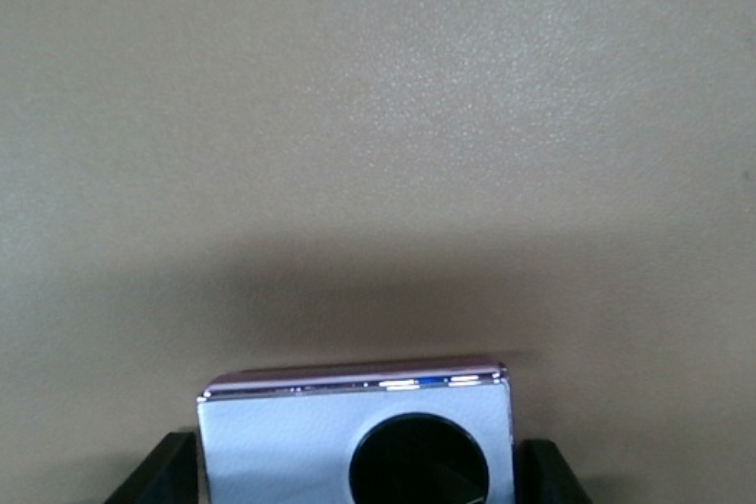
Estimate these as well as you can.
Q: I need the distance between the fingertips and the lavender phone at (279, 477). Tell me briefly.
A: 1.6 inches from the fingertips.
